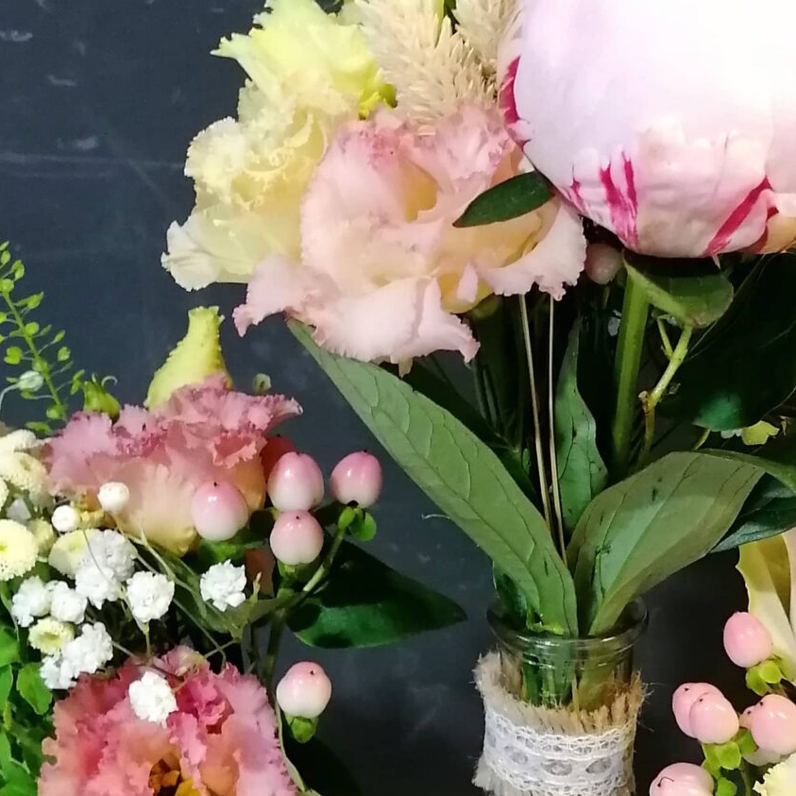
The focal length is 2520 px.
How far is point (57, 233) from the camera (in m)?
0.845
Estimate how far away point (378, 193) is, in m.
0.519
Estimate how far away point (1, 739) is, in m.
0.620
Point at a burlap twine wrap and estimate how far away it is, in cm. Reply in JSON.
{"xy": [556, 751], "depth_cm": 60.3}
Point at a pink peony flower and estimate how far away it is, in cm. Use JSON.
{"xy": [703, 78], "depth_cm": 48.8}
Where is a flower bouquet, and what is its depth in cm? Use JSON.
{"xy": [576, 318], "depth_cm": 58.6}
